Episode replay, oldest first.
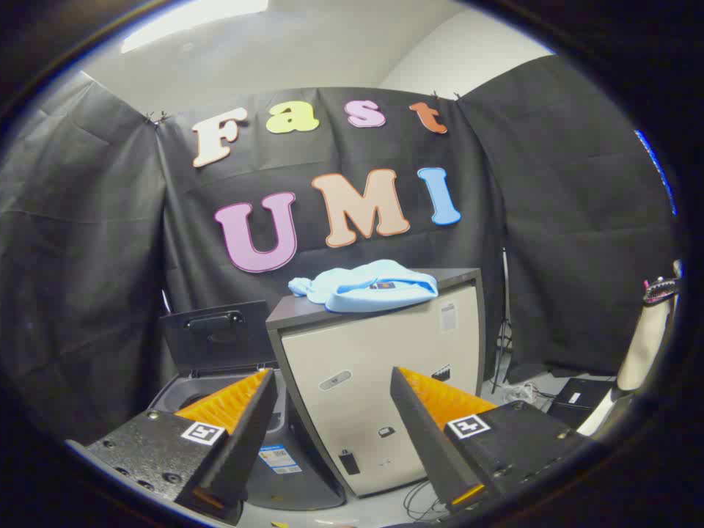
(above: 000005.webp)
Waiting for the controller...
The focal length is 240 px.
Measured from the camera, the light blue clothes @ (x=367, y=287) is 363 mm away.
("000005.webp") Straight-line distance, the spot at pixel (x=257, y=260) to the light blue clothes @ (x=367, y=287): 568 mm.
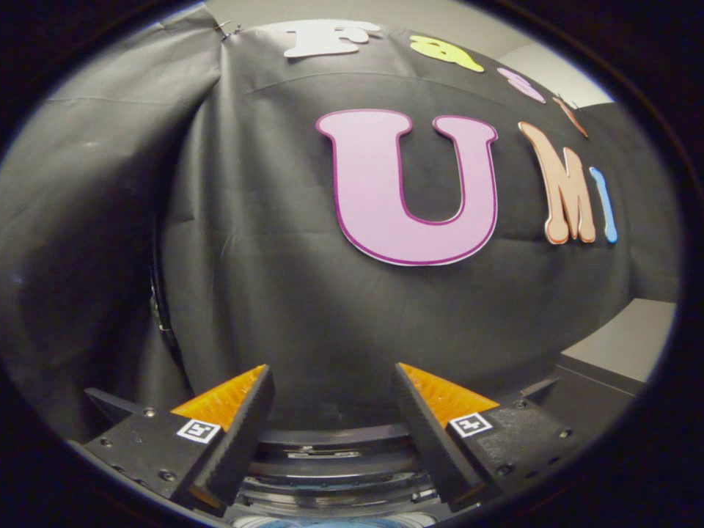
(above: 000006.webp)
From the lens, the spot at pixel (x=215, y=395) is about 87 mm away.
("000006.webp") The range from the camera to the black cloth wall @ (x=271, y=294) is 338 mm.
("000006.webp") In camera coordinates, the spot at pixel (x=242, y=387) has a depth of 103 mm.
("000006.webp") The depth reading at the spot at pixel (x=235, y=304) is 328 mm.
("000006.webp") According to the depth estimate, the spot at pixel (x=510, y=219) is 345 mm from the camera.
